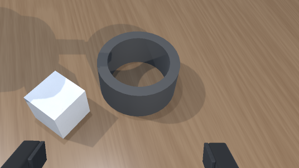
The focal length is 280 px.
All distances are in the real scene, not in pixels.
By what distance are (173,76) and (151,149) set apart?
89mm

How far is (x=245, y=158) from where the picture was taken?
12.70 inches

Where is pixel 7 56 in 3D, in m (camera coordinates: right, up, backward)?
(-0.199, 0.039, -0.388)

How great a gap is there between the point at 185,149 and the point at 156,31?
0.195m

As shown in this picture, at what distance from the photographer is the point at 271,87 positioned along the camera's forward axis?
38.4 cm

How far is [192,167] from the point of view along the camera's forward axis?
0.313m

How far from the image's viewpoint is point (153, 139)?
0.329 metres

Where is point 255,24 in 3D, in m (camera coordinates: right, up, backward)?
(0.174, 0.098, -0.456)

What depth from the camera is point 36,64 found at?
1.256 ft

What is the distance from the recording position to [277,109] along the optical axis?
1.195 ft

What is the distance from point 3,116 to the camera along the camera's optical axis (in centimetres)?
33.5

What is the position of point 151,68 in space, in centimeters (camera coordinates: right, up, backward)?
(0.3, 2.2, -39.0)

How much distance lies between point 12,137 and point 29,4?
23.7 cm

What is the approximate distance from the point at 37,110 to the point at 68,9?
21.3cm

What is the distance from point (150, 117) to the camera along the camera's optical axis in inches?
13.62

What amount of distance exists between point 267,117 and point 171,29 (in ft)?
0.630

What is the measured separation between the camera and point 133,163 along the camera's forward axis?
12.24 inches
